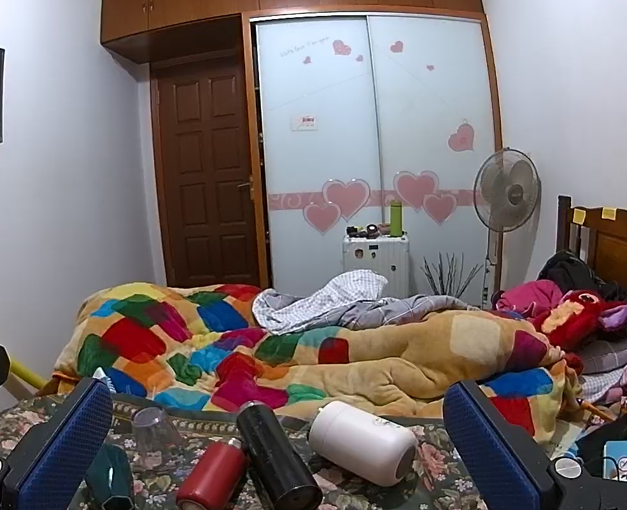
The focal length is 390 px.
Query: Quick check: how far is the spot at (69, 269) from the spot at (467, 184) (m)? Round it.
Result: From the spot at (69, 269) to the spot at (467, 184) it is 2.39 metres.
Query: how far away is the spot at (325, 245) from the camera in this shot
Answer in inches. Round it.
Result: From the viewpoint of this photo, the spot at (325, 245) is 94 inches away.
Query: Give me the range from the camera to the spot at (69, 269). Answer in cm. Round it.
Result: Measured from the camera, the spot at (69, 269) is 186 centimetres away.
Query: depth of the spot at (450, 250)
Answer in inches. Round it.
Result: In this image, the depth of the spot at (450, 250) is roughly 93 inches.
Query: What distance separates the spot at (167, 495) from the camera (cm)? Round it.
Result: From where the picture was taken, the spot at (167, 495) is about 43 centimetres away.
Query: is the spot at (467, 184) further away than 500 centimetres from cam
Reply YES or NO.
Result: NO
